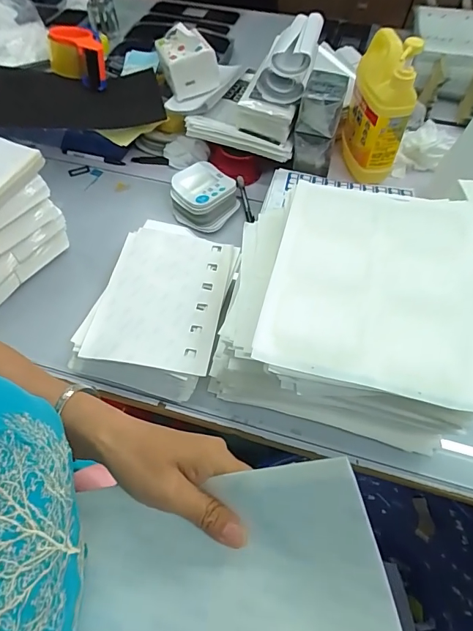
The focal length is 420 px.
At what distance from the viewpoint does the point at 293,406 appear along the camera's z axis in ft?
1.737

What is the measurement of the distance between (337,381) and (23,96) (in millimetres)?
734

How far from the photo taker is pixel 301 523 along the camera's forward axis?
0.847ft

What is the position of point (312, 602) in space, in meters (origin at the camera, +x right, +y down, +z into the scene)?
(0.046, 0.176, 0.256)

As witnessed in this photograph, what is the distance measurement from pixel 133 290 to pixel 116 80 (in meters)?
0.478

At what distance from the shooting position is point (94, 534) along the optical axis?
30.4cm

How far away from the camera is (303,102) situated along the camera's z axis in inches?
25.42

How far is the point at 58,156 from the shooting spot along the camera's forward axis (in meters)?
0.797

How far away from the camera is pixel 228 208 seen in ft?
2.320

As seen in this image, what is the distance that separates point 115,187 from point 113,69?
24.6cm

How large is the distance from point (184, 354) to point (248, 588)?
0.310 meters

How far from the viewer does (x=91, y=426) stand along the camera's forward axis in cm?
29.6

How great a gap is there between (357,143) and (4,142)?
0.558 m

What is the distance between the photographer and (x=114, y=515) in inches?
12.07

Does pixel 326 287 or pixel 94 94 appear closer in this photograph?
pixel 326 287

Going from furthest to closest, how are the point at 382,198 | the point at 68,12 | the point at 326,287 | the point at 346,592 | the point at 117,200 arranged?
the point at 68,12 → the point at 117,200 → the point at 382,198 → the point at 326,287 → the point at 346,592

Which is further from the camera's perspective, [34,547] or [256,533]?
[256,533]

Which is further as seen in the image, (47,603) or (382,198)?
(382,198)

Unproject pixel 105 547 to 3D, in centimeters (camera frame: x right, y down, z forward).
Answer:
(-9.5, 16.7, 30.0)

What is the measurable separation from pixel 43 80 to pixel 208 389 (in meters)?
0.646

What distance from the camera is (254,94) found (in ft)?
2.181

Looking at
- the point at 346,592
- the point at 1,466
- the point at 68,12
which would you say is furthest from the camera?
the point at 68,12

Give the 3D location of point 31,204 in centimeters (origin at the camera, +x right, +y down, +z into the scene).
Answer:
(-28.7, -15.5, 58.2)
